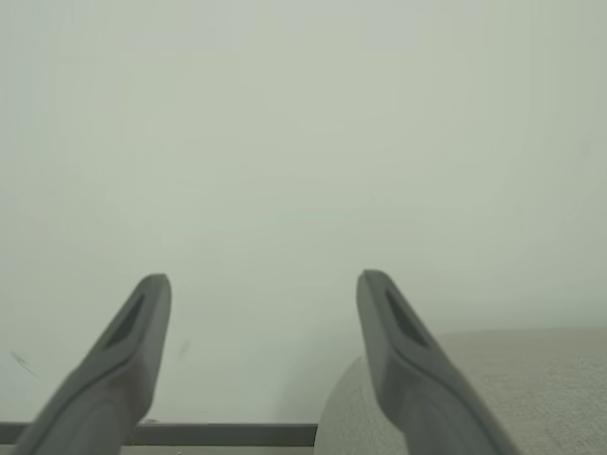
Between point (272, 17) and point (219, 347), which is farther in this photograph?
point (219, 347)

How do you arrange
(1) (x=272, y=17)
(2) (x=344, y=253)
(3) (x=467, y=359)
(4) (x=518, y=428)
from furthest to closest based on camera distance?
(2) (x=344, y=253), (1) (x=272, y=17), (3) (x=467, y=359), (4) (x=518, y=428)

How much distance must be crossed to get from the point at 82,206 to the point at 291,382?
0.43 m

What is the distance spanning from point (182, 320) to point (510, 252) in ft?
1.56

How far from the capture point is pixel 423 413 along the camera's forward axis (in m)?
0.08

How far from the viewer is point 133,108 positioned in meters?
0.61

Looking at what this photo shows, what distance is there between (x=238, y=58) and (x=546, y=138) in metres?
0.38

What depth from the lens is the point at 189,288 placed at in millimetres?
688

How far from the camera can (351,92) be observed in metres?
0.61

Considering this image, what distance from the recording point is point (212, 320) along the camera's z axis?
0.72m

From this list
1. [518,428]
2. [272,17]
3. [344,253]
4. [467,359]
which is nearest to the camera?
[518,428]

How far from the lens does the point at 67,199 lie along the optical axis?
0.64m

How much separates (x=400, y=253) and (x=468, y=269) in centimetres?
9.8

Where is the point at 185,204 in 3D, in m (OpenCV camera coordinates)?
(-0.160, -0.032, 0.652)

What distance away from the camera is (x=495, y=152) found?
638 millimetres

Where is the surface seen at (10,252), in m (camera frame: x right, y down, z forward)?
(-0.433, 0.032, 0.663)

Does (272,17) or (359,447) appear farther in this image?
(272,17)

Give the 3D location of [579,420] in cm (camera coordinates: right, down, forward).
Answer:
(20.8, 14.5, 36.2)

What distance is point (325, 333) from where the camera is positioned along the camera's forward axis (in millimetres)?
732

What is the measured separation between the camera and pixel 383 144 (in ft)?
2.07

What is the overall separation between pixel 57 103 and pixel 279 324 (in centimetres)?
43.1

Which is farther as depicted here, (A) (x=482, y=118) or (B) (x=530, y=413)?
(A) (x=482, y=118)

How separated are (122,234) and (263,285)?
0.22 metres
